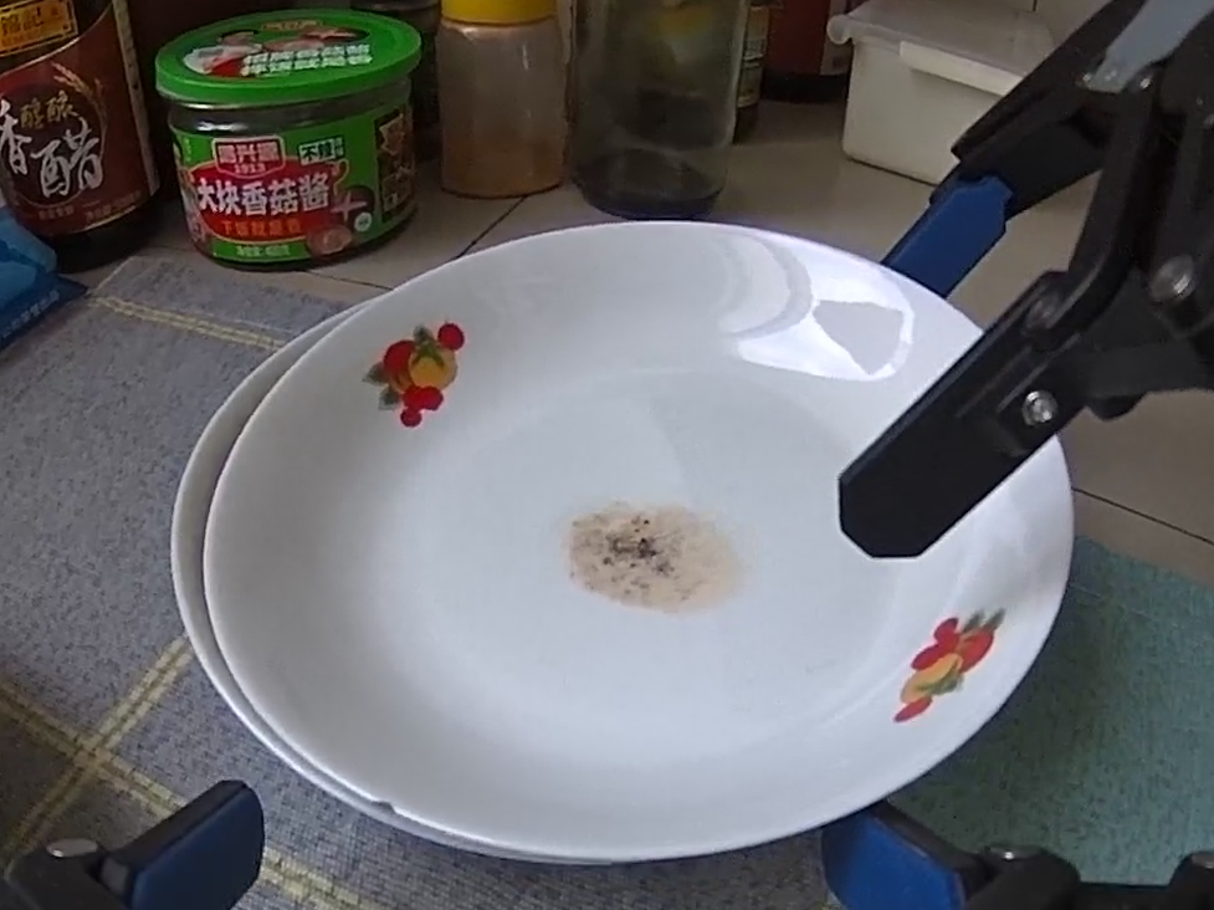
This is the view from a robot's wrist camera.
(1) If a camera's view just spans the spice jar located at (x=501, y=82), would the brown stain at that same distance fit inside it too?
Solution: Yes.
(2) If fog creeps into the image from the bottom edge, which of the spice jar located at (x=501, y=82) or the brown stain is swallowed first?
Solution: The brown stain.
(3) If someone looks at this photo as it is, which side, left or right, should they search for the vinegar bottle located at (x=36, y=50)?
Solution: Left.
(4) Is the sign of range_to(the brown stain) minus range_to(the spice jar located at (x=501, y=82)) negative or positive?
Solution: Negative.
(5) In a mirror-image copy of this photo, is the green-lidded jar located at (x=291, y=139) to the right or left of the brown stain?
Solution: Right.
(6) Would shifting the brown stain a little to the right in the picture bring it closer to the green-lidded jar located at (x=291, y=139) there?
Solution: No.
